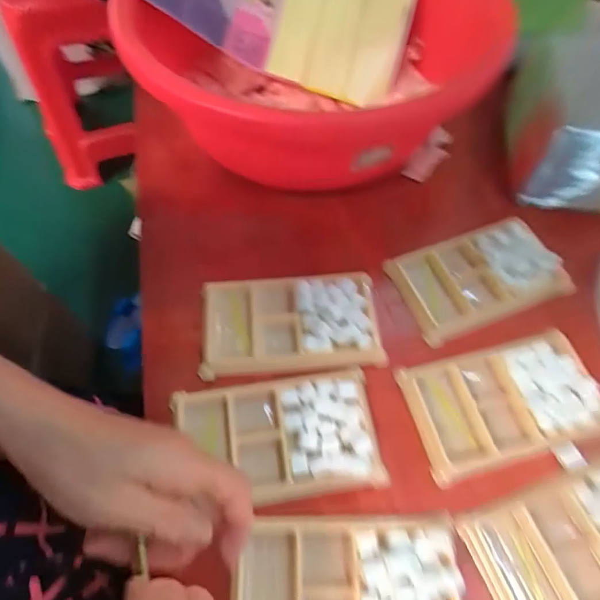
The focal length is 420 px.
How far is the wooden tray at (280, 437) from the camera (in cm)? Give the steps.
Edges: (174, 425), (367, 400)
Actual size ≈ 13.1 cm
Size in the image = √((367 − 174)² + (425 − 400)²) = 195 px
Distance = focal length × actual size / size in the image = 420 × 13.1 / 195 = 28.2 cm
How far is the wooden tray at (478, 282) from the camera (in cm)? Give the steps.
Edges: (410, 312), (556, 253)
Actual size ≈ 12.9 cm
Size in the image = √((556 − 410)² + (312 − 253)²) = 157 px
Distance = focal length × actual size / size in the image = 420 × 12.9 / 157 = 34.5 cm
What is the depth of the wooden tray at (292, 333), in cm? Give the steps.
Edges: (203, 332), (376, 316)
Actual size ≈ 13.5 cm
Size in the image = √((376 − 203)² + (332 − 316)²) = 174 px
Distance = focal length × actual size / size in the image = 420 × 13.5 / 174 = 32.6 cm
